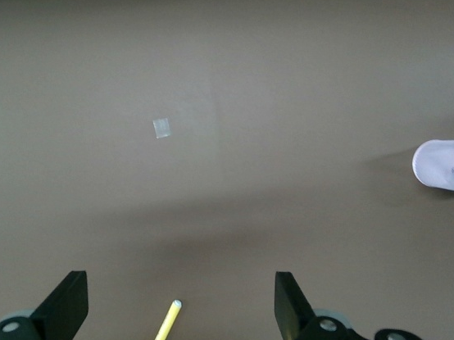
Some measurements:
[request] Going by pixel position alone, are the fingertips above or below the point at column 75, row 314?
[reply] Above
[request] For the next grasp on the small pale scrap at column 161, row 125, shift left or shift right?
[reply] Left
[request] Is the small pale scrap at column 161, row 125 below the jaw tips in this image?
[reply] No
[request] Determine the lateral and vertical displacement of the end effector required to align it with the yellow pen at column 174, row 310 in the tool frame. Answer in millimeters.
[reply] Left by 36 millimeters, down by 226 millimeters
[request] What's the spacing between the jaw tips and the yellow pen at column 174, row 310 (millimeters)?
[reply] About 420 millimeters
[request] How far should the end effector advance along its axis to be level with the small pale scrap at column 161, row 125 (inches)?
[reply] About 14.7 inches
